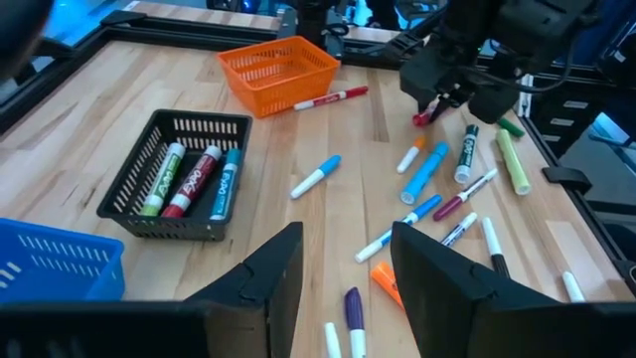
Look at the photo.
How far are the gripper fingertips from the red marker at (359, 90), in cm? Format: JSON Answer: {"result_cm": 44.9}
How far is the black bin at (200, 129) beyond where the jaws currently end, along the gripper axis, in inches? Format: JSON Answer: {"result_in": 11.0}
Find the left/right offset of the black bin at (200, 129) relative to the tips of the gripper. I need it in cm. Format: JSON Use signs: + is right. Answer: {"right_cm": -15.2}
